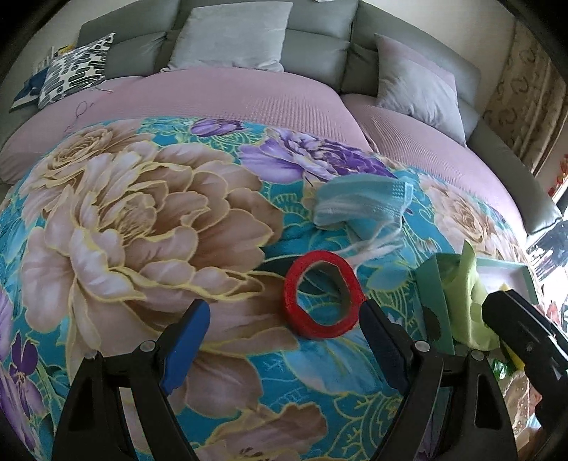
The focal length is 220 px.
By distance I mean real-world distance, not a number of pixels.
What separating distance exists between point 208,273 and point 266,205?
78mm

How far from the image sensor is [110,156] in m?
0.183

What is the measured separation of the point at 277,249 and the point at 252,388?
97mm

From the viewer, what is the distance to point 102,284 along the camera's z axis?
113mm

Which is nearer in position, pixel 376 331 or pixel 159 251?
pixel 376 331

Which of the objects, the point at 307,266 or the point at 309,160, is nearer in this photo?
the point at 307,266

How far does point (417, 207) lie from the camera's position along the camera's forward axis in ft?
0.754

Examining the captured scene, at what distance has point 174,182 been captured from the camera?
0.590ft

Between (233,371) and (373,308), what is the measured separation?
0.084 m

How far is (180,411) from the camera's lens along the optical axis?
0.286 ft

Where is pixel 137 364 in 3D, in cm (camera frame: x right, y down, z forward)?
(-5.4, 4.5, 5.8)

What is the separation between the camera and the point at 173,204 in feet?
0.539

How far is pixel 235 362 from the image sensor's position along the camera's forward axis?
11.0cm

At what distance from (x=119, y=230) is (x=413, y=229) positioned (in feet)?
0.913

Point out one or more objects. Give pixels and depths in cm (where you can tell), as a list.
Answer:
- red ring (322,295)
- crumpled blue face mask (359,204): 15.5 cm
- floral blanket (149,227): 14.6 cm

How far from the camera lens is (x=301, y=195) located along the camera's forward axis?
199mm

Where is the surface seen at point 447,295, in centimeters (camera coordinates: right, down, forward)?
(12.2, 3.8, 12.5)

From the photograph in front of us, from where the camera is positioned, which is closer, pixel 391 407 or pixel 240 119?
pixel 391 407
